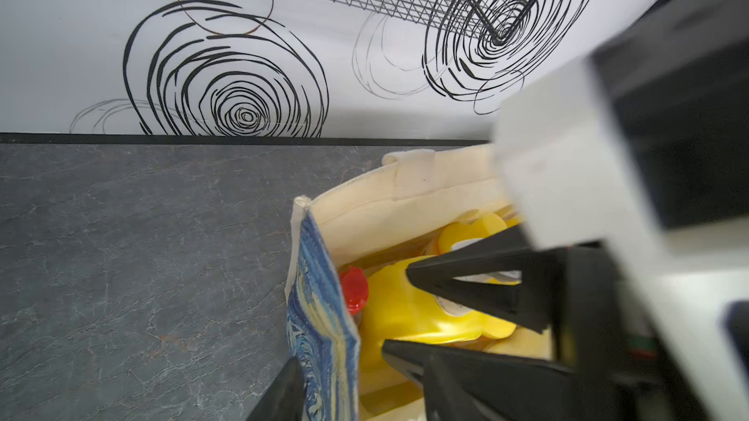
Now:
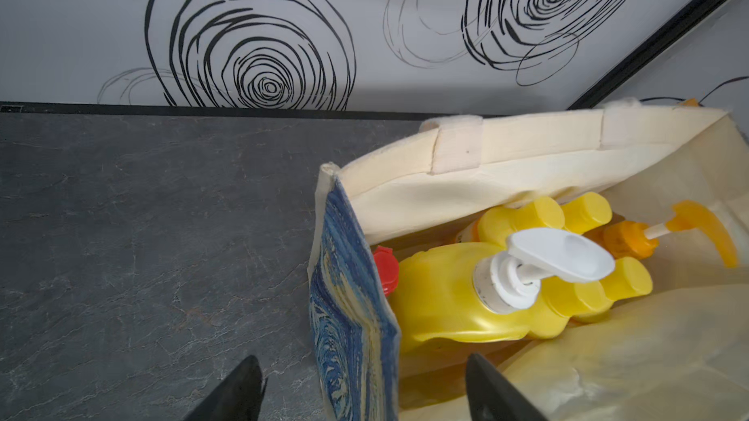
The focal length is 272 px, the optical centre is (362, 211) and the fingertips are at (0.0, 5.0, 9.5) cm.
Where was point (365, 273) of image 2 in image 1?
[332, 291]
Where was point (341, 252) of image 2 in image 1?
[313, 273]
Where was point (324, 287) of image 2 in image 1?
[299, 306]
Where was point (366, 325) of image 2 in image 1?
[335, 339]
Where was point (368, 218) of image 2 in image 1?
[339, 240]
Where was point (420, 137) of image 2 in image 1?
[382, 170]
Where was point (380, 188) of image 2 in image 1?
[348, 214]
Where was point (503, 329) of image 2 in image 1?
[459, 330]
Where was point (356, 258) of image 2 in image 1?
[325, 278]
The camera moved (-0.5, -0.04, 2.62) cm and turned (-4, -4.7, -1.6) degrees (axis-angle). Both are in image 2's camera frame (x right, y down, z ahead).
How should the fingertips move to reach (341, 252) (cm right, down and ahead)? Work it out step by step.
Same point in image 1: (313, 273)
Lens distortion: small
Without the rotation = (313, 273) rotated by (4, 4.7, 1.6) degrees = (335, 252)
Parallax in x = 335 - 341 = -6 px, too small to triangulate
Depth by eye: about 14.6 cm
Right of the camera = (x - centre x) * depth / focal length = (341 - 362) * 14.6 / 272 = -1.1 cm
Down from the camera = (y - centre y) * depth / focal length = (252 - 211) * 14.6 / 272 = 2.2 cm
From the fingertips = (right, down, depth) - fingertips = (-1.1, 2.2, 14.6) - (0.0, 5.0, 9.5) = (-1.1, -2.8, 5.1) cm
Between the fingers? no
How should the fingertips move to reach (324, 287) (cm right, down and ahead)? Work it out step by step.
Same point in image 1: (299, 306)
Lens distortion: small
Without the rotation = (299, 306) rotated by (4, 4.7, 1.6) degrees = (321, 282)
Parallax in y = 282 - 287 = -5 px, too small to triangulate
Depth by eye: about 18.3 cm
Right of the camera: about -2.6 cm
Down from the camera: about 4.8 cm
From the fingertips = (right, down, depth) - fingertips = (-2.6, 4.8, 18.3) - (0.0, 5.0, 9.5) = (-2.6, -0.2, 8.8) cm
Between the fingers? no
